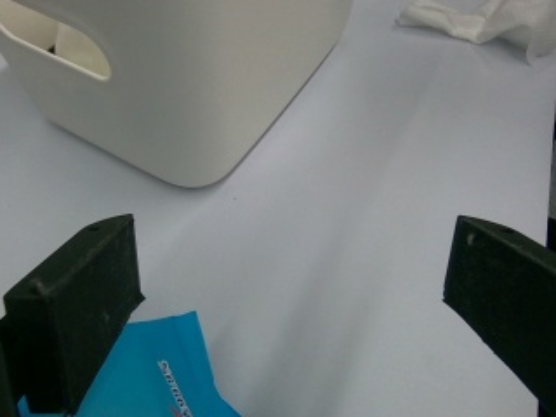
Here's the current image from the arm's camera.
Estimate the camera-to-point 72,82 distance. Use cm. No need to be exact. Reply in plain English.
21cm, roughly.

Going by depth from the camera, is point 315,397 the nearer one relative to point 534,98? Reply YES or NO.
YES.

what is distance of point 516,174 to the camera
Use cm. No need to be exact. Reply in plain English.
The camera is 28cm from point 516,174.

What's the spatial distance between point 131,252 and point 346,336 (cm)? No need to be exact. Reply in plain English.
Straight line: 15cm.

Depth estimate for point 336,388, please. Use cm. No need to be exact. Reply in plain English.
That's 19cm.

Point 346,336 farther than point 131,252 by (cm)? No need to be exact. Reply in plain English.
Estimated 12cm.

